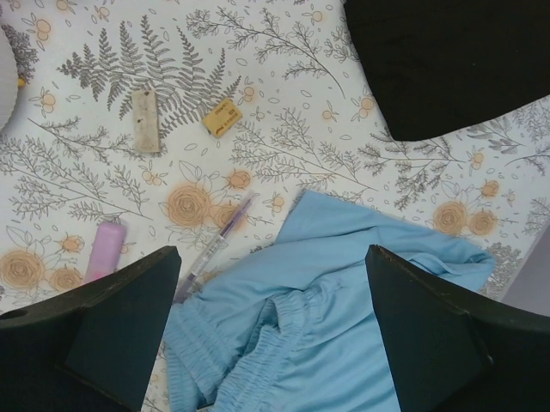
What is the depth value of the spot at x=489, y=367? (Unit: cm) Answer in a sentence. Relative to the camera, the spot at x=489, y=367 sits at a depth of 6cm.
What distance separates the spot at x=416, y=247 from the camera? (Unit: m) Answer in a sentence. From where the picture was taken, the spot at x=416, y=247 is about 0.36m away.
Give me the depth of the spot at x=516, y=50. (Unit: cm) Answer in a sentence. Seen from the camera, the spot at x=516, y=50 lies at a depth of 32cm.
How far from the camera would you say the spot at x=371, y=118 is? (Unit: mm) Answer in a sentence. From the lens, the spot at x=371, y=118 is about 336mm away.
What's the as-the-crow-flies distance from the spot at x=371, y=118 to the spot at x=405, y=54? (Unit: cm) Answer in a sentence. The distance of the spot at x=371, y=118 from the spot at x=405, y=54 is about 6cm.
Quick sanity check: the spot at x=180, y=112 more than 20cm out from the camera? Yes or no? yes
